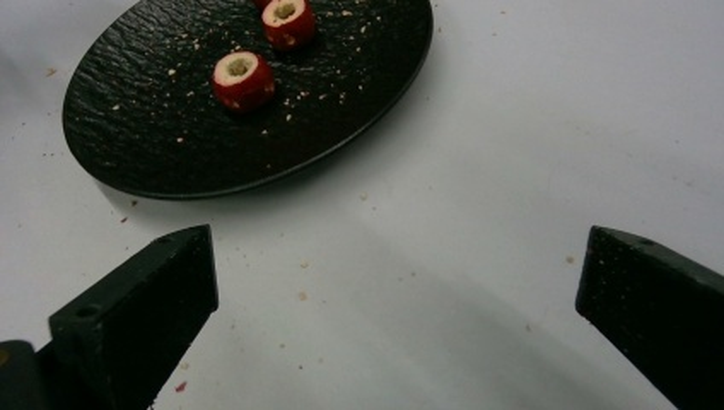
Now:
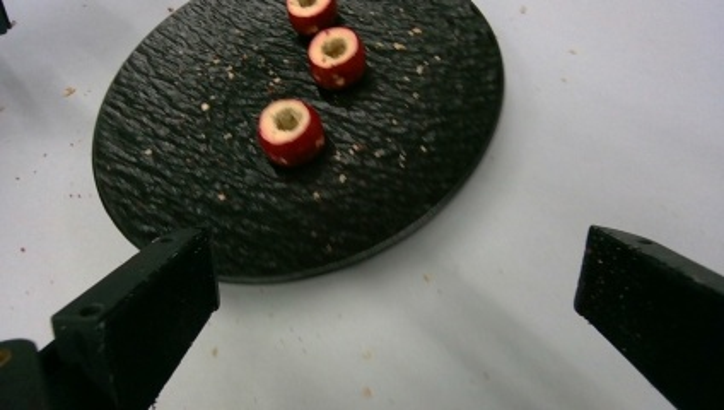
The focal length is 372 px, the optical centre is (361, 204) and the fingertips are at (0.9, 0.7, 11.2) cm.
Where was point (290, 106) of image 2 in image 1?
[242, 57]
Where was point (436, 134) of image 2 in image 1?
[372, 75]
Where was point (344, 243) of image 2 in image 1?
[283, 163]
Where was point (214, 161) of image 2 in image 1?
[176, 114]
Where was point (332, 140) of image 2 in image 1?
[282, 91]
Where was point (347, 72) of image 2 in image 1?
[296, 31]
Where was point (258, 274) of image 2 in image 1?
[204, 190]
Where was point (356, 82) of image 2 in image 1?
[306, 43]
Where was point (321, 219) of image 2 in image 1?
[266, 149]
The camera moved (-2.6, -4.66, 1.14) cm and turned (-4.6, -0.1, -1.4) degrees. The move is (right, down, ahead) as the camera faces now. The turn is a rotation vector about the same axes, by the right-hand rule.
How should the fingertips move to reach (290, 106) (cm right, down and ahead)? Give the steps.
Same point in image 1: (242, 57)
Lens distortion: small
With the camera's turn undone = (242, 57) rotated by (4.6, 0.1, 1.4) degrees = (243, 18)
Disparity in y = 18 − 106 = -88 px
Pixels from centre = 18 − 204 = -186 px
Depth = (focal length × move down − pixels from centre × move ahead) ÷ disparity = (372 × (-4.66) − (-186) × 1.14) ÷ (-88) = (-1733.52 − (-212.04)) ÷ (-88) = -1521.48 ÷ (-88) = 17.3 cm
Right of the camera = (x − centre x) × depth ÷ focal length = (290 − 361) × 17.3 ÷ 372 = -3.3 cm
Down from the camera = (y − centre y) × depth ÷ focal length = (106 − 204) × 17.3 ÷ 372 = -4.6 cm
From the fingertips = (right, down, depth) − fingertips = (-3.3, -4.6, 17.3) − (0.9, 0.7, 11.2) = (-4.2, -5.3, 6.1) cm
Between the fingers? no
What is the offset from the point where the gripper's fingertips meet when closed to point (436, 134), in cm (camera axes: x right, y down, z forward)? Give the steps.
Same point in image 1: (372, 75)
Lens distortion: small
With the camera's turn undone = (372, 75) rotated by (4.6, 0.1, 1.4) degrees = (377, 41)
Disparity in y = 41 − 134 = -93 px
Pixels from centre = 41 − 204 = -163 px
Depth = (focal length × move down − pixels from centre × move ahead) ÷ disparity = (372 × (-4.66) − (-163) × 1.14) ÷ (-93) = (-1733.52 − (-185.82)) ÷ (-93) = -1547.7 ÷ (-93) = 16.6 cm
Right of the camera = (x − centre x) × depth ÷ focal length = (436 − 361) × 16.6 ÷ 372 = 3.3 cm
Down from the camera = (y − centre y) × depth ÷ focal length = (134 − 204) × 16.6 ÷ 372 = -3.1 cm
From the fingertips = (right, down, depth) − fingertips = (3.3, -3.1, 16.6) − (0.9, 0.7, 11.2) = (2.4, -3.8, 5.4) cm
Between the fingers? no
